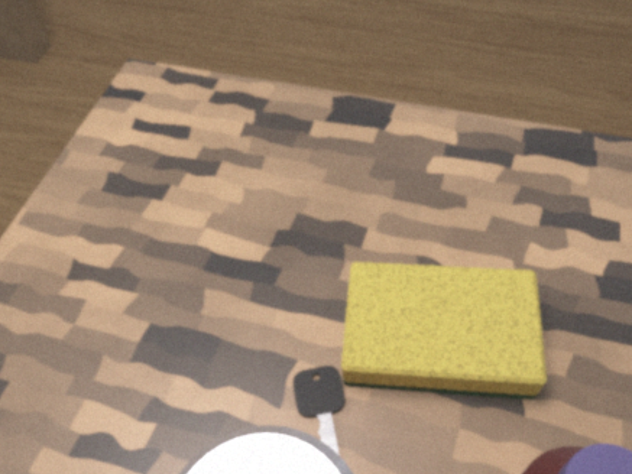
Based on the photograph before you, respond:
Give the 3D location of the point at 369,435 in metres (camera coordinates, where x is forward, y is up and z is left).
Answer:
(0.311, -0.103, -0.028)

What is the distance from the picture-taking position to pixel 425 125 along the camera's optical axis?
434 millimetres

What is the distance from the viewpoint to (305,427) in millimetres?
317

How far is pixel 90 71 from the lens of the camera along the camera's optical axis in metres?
1.929

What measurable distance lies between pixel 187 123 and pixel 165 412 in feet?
0.726

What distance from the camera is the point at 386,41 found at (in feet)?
6.211

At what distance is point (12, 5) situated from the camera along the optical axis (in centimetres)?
183.0

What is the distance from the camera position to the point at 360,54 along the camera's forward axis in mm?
1868

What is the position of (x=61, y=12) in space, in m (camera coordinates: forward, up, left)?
(2.124, 0.771, 0.874)

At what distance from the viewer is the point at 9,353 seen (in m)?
0.357

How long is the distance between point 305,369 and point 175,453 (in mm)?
81

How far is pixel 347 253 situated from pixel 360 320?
65 mm

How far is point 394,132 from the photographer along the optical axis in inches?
17.05

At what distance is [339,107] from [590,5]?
1.796m

